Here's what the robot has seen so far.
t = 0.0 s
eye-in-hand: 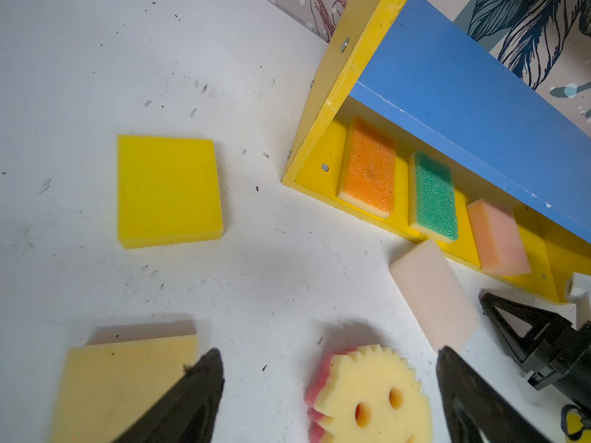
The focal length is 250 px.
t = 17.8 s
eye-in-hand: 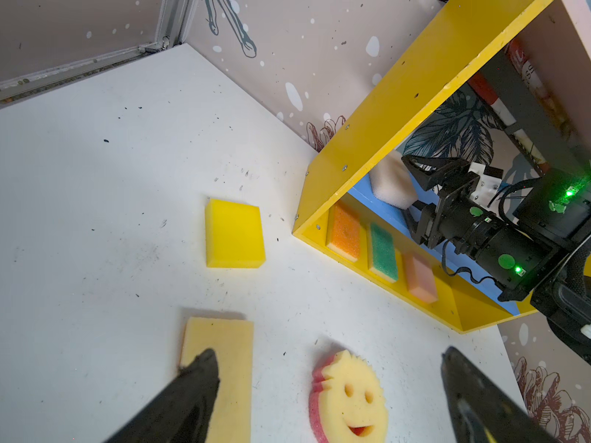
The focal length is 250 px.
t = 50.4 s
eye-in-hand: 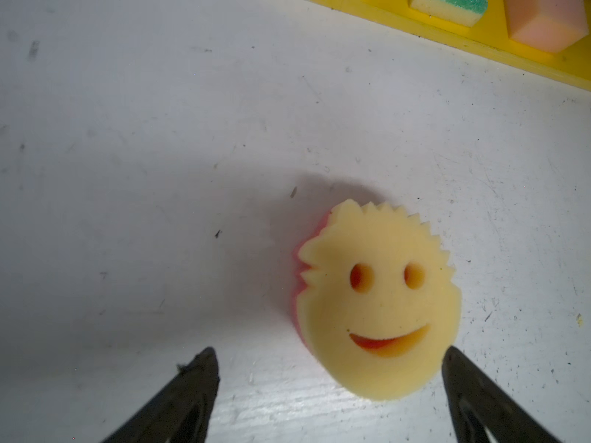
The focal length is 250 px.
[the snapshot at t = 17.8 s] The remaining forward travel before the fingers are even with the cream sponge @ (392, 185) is 29.6 cm.
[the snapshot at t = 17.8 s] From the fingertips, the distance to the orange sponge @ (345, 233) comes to 38.6 cm.
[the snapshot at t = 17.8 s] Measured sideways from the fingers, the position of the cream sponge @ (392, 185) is 10.2 cm right.
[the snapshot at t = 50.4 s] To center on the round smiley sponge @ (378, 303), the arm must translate right.
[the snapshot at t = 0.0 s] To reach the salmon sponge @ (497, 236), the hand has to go right.
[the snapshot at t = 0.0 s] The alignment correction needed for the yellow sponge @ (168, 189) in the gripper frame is 12.7 cm left and 1.5 cm up.
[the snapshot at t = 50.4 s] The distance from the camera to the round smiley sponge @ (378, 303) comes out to 14.0 cm.
